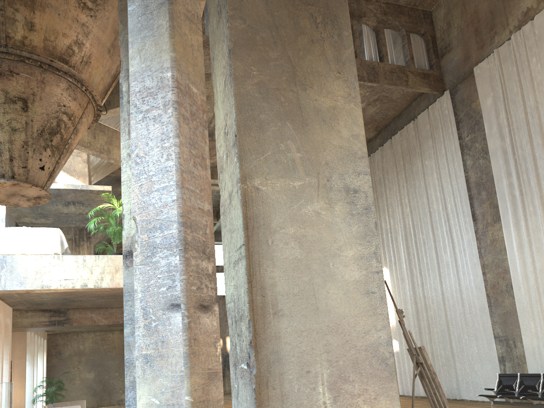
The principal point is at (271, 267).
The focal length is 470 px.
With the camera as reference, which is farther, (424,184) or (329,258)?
(424,184)

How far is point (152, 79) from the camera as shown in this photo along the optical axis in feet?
8.40

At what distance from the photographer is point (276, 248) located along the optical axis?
3.32 metres

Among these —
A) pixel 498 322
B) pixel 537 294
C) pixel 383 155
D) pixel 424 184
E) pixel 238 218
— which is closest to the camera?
pixel 238 218

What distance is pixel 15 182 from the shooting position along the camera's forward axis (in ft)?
16.8

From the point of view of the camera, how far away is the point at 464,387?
42.3ft

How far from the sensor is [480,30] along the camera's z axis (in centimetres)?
1235

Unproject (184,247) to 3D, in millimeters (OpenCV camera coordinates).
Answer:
(-438, -99, 2326)

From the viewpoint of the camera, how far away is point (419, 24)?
45.7 feet

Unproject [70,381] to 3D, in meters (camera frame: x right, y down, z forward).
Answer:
(-10.18, 5.80, 23.65)

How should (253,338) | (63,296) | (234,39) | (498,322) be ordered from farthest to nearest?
(63,296) → (498,322) → (234,39) → (253,338)

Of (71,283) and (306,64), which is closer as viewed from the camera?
(306,64)

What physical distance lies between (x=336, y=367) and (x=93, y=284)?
7.72 meters

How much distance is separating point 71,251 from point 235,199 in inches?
813

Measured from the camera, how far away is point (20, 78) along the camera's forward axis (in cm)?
496

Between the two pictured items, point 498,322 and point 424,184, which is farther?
point 424,184

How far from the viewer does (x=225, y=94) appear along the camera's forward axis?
3680mm

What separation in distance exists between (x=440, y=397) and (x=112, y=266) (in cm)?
802

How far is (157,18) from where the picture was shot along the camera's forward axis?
2612 mm

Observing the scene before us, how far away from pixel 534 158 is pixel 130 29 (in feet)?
34.5

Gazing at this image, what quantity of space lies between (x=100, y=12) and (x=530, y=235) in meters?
9.87

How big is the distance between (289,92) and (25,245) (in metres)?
8.50

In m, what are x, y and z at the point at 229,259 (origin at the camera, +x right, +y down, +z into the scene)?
(-0.33, -0.06, 3.63)
